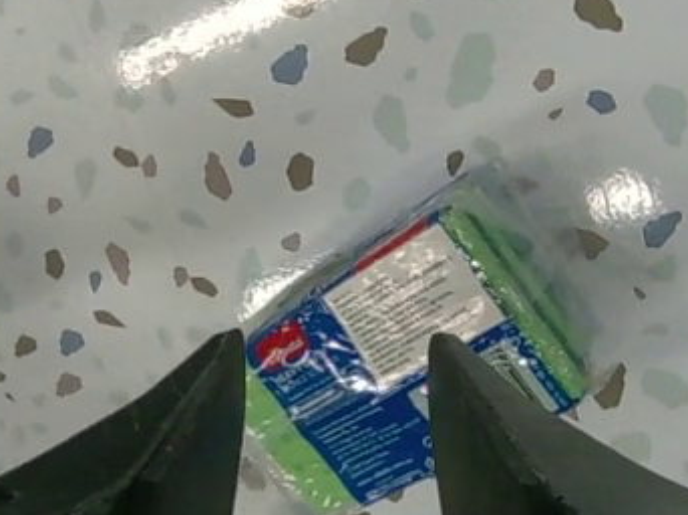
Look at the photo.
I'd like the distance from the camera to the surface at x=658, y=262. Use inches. 11.0
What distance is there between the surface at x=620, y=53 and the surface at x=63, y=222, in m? 0.258
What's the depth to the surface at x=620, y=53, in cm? 26.2
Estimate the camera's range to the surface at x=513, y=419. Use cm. 10.1
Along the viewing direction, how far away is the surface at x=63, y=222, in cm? 37.6
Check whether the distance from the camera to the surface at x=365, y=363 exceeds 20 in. No.
